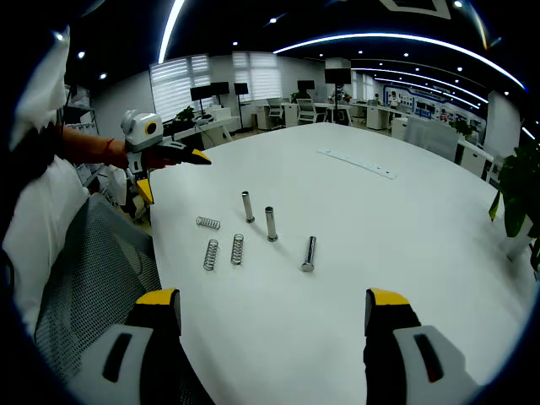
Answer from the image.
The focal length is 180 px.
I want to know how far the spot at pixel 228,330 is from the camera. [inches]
About 6.5 inches.
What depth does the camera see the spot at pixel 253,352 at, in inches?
About 5.7 inches.
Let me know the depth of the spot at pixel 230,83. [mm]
About 3887 millimetres.
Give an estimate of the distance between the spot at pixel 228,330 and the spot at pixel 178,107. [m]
About 4.844 metres.
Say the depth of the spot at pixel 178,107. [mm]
About 3462 millimetres.
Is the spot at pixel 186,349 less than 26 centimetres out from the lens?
Yes.
